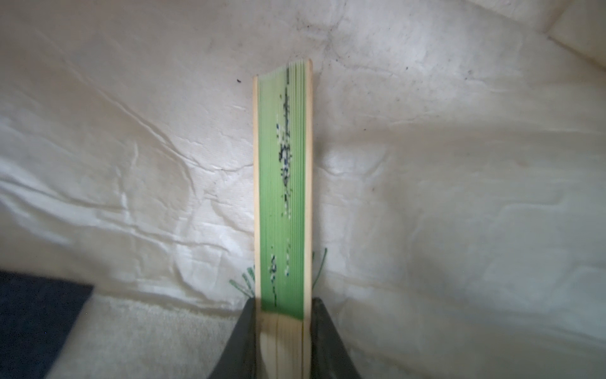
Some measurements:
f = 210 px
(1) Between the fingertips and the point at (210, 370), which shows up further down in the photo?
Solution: The point at (210, 370).
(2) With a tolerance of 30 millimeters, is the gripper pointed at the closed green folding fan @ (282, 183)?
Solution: Nope.
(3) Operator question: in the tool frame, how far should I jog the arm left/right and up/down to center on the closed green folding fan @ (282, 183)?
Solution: 5 millimeters to the left; 49 millimeters up.
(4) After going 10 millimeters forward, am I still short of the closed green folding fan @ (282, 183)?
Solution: Yep.
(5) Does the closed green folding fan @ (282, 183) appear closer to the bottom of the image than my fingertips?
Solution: Nope.
